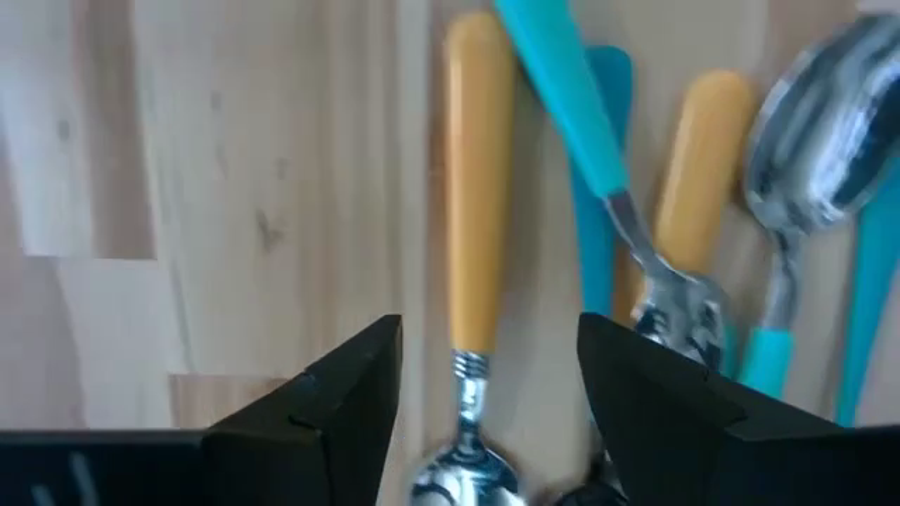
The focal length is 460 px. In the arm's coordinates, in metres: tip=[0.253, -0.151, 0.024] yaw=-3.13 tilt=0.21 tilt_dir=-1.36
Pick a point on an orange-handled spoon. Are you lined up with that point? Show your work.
Orange-handled spoon: at (477, 239)
Going straight down, the gripper lands at: (490, 300)
Gap right in the picture ≈ -0.005 m
Gap up in the picture ≈ 0.019 m
Picture right, in the arm's axes = (cos(yaw), sin(yaw)) = (cos(-3.13), sin(-3.13)) = (-1.000, -0.012)
Picture up, in the arm's axes = (-sin(yaw), cos(yaw)) = (0.012, -1.000)
Move = gap right * picture right + gap up * picture up = -0.005 * (-1.000, -0.012) + 0.019 * (0.012, -1.000) = (0.005, -0.019) m
Goal = tip + move = (0.253, -0.151) + (0.005, -0.019) = (0.258, -0.170) m
Distance to move = sqrt(0.005^2 + (-0.019)^2) = 0.01965 m
Lined up (within 0.02 m)? 0.01965 < 0.02, so yes
